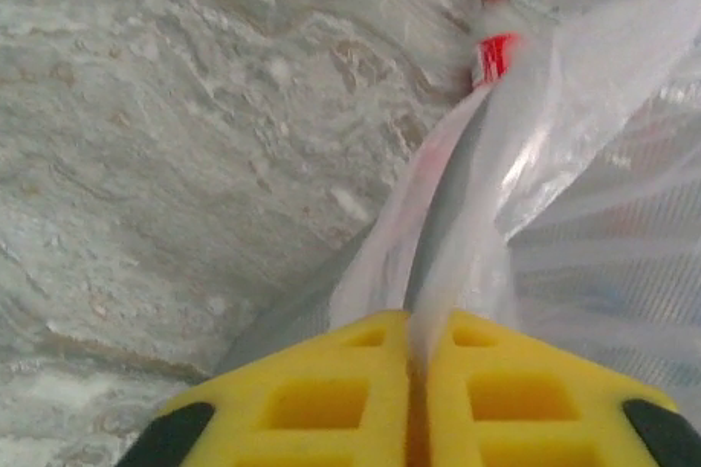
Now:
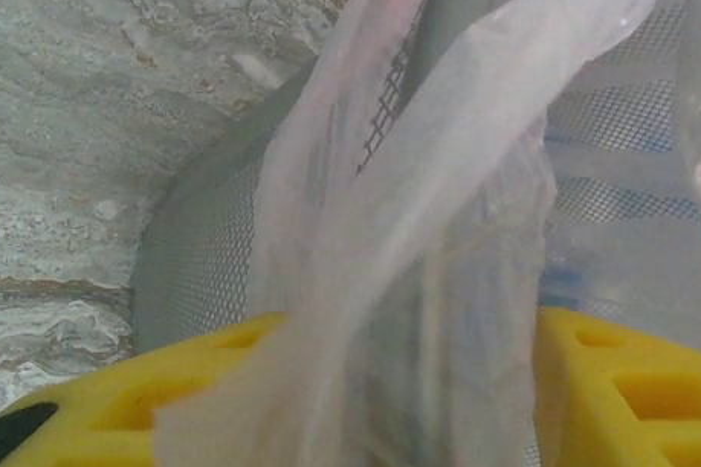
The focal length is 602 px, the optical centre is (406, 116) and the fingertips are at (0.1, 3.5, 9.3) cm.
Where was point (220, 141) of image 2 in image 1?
[313, 259]
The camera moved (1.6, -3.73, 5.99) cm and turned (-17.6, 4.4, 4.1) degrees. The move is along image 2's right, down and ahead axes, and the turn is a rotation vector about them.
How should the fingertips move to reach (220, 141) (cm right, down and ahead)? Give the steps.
Match in image 1: (313, 259)
Lens distortion: small
With the camera's turn undone = (313, 259) rotated by (17.6, -4.4, -4.1) degrees = (272, 80)
Shift in y = 80 − 141 = -61 px
Pixels from centre = 80 − 116 = -36 px
Depth = (focal length × move down − pixels from centre × move ahead) / shift = (602 × (-3.73) − (-36) × 5.99) / (-61) = (-2245.46 − (-215.64)) / (-61) = -2029.82 / (-61) = 33.3 cm
Right of the camera = (x − centre x) × depth / focal length = (220 − 406) × 33.3 / 602 = -10.3 cm
Down from the camera = (y − centre y) × depth / focal length = (141 − 116) × 33.3 / 602 = 1.4 cm
From the fingertips = (right, down, depth) − fingertips = (-10.3, 1.4, 33.3) − (0.1, 3.5, 9.3) = (-10.4, -2.1, 24.0) cm
Would closing now pinch that exact spot? no
